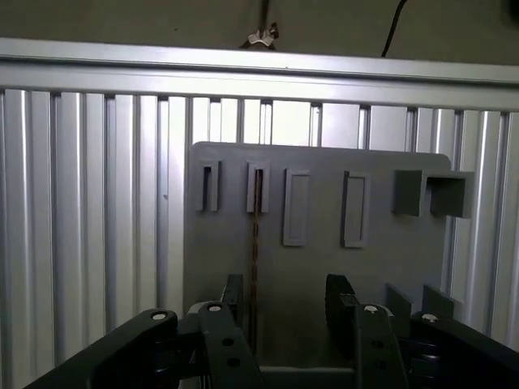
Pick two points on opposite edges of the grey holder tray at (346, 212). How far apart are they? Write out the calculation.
Real size: about 20.6 cm
Opposite edges: (186, 251), (441, 263)
Size in pixels = sqrt((441 - 186)^2 + (263 - 251)^2) = 255 px
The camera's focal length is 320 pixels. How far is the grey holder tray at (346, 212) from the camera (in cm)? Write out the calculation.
Depth = focal length * real size / size in pixels = 320 * 20.6 / 255 = 25.9 cm
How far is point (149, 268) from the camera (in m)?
0.252
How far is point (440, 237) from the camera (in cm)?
25.9
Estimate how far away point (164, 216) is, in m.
0.251
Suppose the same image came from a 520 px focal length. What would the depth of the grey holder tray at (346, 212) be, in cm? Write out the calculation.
Depth = focal length * real size / size in pixels = 520 * 20.6 / 255 = 42.0 cm
